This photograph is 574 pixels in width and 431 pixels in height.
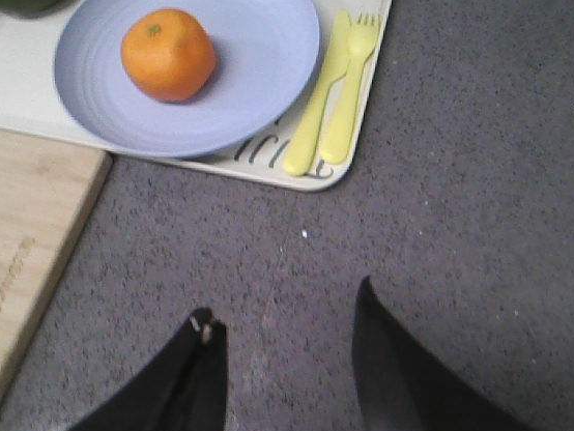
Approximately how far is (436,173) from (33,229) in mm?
307

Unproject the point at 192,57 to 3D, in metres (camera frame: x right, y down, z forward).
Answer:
(-0.072, -0.120, 0.385)

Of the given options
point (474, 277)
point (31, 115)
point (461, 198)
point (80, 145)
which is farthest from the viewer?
point (31, 115)

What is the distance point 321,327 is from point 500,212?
0.504 ft

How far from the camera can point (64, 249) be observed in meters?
0.38

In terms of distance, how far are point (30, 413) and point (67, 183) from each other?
0.17 meters

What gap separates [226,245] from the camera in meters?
0.38

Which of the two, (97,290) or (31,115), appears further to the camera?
(31,115)

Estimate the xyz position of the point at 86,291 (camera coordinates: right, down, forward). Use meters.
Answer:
(-0.146, 0.055, 0.371)

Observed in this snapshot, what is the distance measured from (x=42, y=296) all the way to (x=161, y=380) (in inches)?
12.74

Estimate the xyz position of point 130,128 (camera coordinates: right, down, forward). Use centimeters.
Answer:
(-13.1, -7.2, 42.4)

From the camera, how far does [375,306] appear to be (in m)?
0.11

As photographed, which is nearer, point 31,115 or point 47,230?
point 47,230

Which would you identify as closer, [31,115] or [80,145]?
[80,145]

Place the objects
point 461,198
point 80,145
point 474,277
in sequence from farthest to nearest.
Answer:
point 80,145 > point 461,198 > point 474,277

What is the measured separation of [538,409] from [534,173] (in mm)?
164

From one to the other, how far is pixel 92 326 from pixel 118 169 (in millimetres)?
125

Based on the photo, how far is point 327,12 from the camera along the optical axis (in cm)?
46.0

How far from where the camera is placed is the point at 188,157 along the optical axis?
15.97 inches

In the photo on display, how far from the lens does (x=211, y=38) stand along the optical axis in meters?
0.46

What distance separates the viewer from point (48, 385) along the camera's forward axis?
1.136ft

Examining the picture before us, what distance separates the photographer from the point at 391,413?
81 mm

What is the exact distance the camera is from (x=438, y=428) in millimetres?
68
